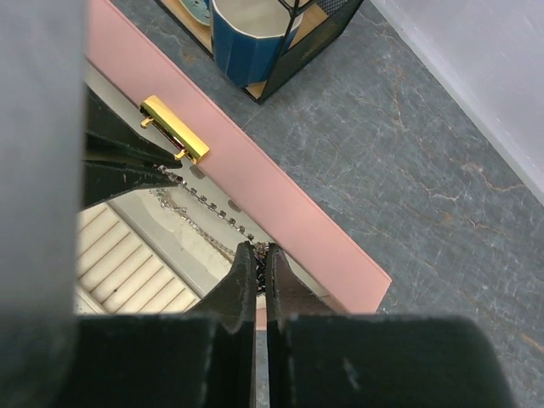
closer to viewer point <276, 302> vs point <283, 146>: point <276, 302>
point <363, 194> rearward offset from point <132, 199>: 14.2 centimeters
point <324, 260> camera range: 14.1 centimeters
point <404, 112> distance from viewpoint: 45.1 centimeters
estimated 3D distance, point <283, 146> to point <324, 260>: 28.1 centimeters
